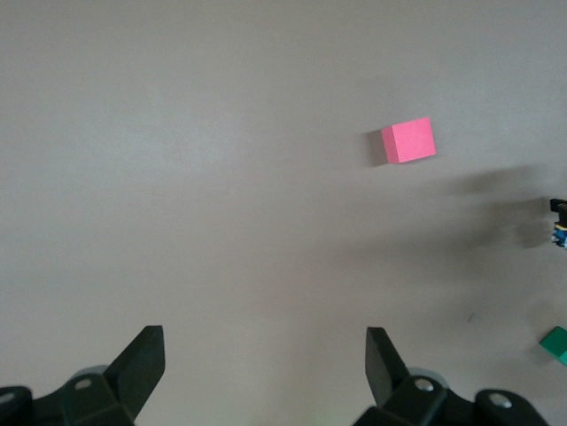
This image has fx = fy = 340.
distance from camera to the spot at x=412, y=171? In metres, please.
0.594 metres
Estimate the distance from the camera to the spot at x=538, y=39. In metres, please.
0.562 metres
please estimate depth for the spot at x=103, y=344
In metres, please.
0.642 metres
